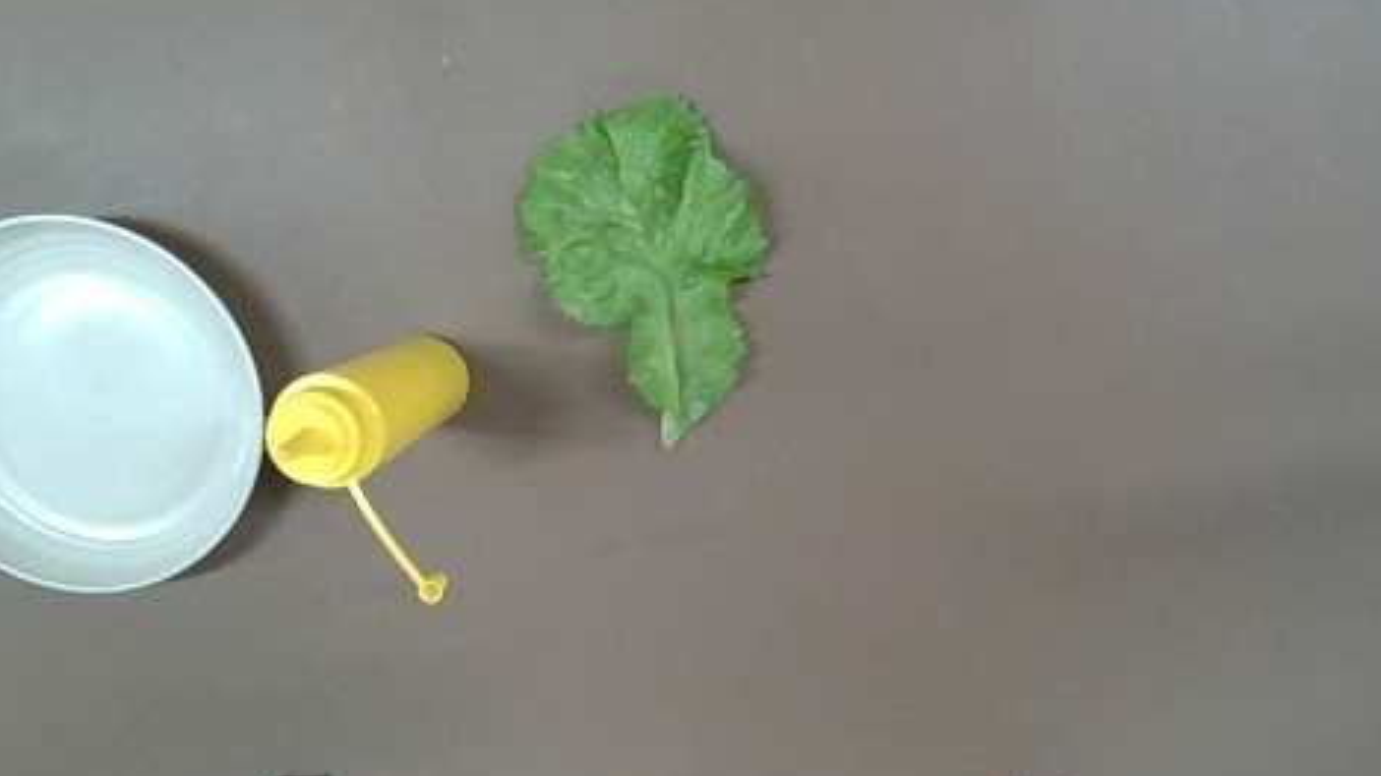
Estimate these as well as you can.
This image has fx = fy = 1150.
Prompt: Sliding the green lettuce leaf near (641, 228) straight sideways in the image until it meets the yellow squeeze bottle near (352, 414), which direction would it travel: left or right?
Response: Left

Prompt: Would the test x > width / 2 evaluate to true for the yellow squeeze bottle near (352, 414)?
Response: No

